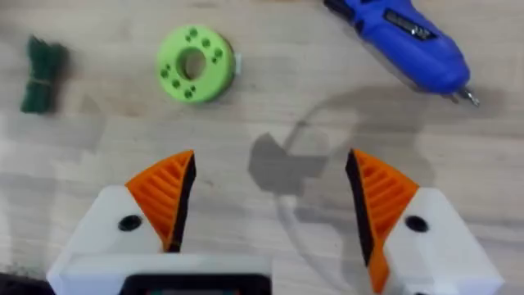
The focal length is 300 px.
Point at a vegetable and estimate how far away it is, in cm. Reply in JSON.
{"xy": [41, 74], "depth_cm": 38.2}
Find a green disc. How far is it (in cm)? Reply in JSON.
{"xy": [195, 64], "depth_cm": 35.3}
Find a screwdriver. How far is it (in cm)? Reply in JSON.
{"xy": [405, 41], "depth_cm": 26.5}
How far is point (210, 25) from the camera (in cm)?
34.8
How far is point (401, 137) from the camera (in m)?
0.309
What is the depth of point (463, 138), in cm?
29.6
